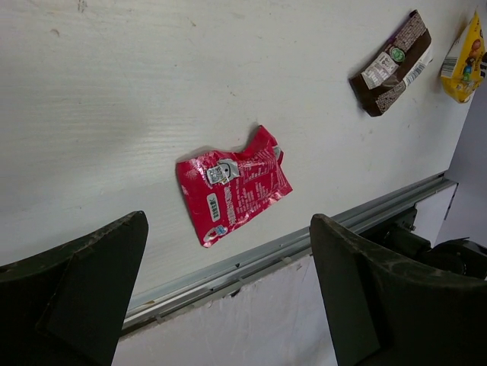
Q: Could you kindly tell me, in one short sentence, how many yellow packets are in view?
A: There is one yellow packet in view.
Q: How far does the magenta-pink packet at <232, 187> sit from the gripper fingertips? Answer in a sentence.
A: It's 0.101 m.
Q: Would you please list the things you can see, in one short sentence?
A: I can see a red-pink packet, a dark brown package, a yellow packet and dark gripper fingers on or around a pale surface.
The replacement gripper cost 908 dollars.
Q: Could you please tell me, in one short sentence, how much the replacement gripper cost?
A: The replacement gripper cost 908 dollars.
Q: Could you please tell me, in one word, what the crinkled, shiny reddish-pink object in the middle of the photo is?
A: Packet
